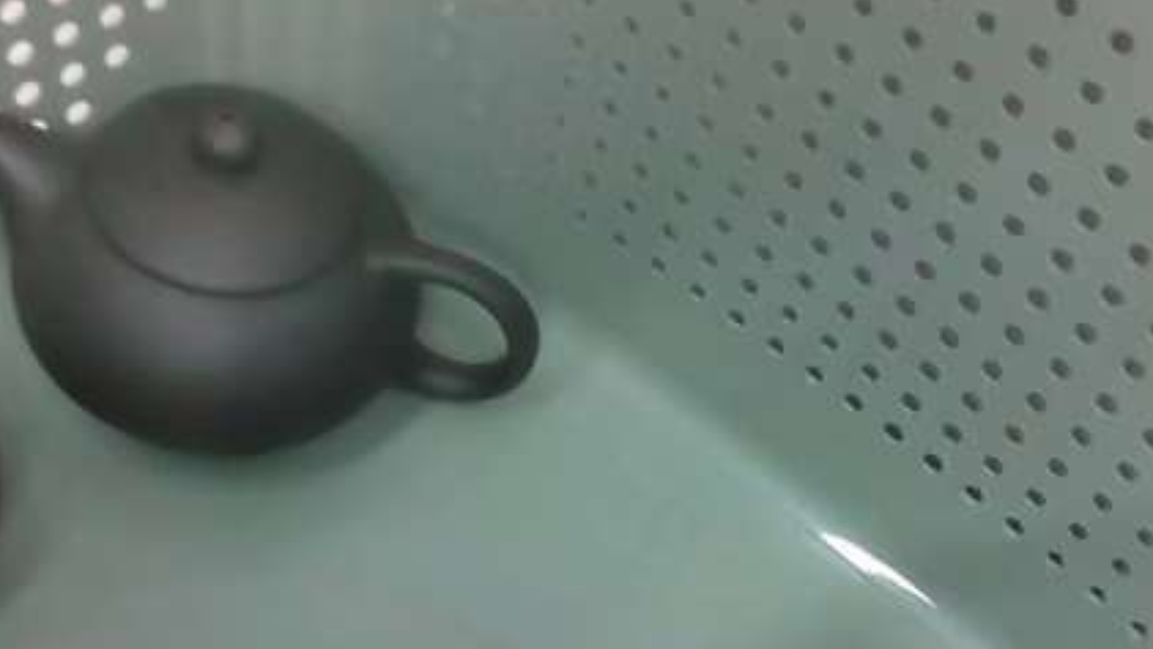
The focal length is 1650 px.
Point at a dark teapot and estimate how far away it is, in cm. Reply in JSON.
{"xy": [220, 272], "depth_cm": 31.7}
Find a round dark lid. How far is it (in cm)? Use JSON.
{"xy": [220, 190], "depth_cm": 32.0}
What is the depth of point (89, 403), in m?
0.333
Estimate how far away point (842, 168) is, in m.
0.302
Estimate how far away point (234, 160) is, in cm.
32.1
